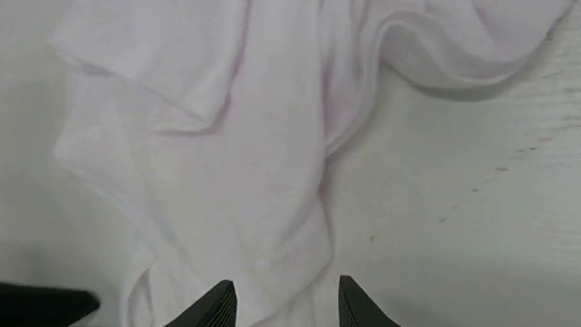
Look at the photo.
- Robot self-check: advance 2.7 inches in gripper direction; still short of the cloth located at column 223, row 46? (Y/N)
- Y
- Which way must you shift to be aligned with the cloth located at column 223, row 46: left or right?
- left
